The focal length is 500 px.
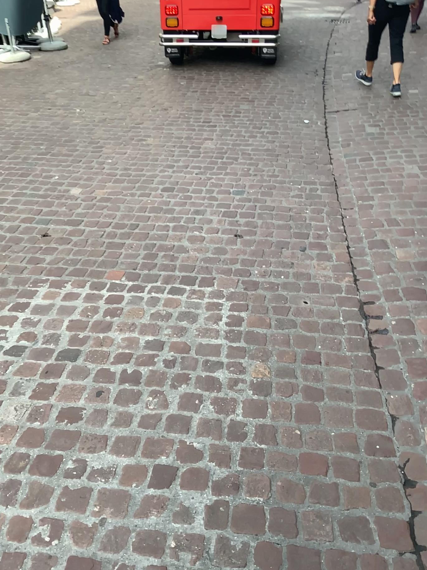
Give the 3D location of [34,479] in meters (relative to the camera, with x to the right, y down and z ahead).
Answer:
(-0.59, 0.64, 1.65)

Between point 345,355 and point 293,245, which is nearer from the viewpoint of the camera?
point 345,355

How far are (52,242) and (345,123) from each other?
3.10 m

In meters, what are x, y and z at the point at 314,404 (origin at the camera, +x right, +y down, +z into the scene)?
(0.38, 0.45, 1.89)

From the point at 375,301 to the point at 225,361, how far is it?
83 cm

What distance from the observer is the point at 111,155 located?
414 centimetres

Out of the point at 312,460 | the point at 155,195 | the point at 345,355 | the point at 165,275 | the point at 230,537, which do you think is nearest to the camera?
the point at 230,537

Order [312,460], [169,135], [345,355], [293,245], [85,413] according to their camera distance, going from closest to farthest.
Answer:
[312,460], [85,413], [345,355], [293,245], [169,135]

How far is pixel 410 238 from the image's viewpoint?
2842mm

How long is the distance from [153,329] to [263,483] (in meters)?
0.91

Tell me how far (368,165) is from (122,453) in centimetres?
301

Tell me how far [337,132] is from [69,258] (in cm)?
286

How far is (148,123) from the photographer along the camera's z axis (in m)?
4.86

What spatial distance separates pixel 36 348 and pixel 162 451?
822 mm

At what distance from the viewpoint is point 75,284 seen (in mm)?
2602

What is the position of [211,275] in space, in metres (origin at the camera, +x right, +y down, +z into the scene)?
(-0.01, -0.05, 2.65)

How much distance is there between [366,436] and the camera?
1.75m

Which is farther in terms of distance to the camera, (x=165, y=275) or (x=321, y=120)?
(x=321, y=120)

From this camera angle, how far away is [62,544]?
147cm

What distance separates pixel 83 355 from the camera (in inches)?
84.6

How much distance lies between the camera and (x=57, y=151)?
4277mm

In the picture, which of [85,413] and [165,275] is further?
[165,275]

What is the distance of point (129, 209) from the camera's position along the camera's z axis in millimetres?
3314
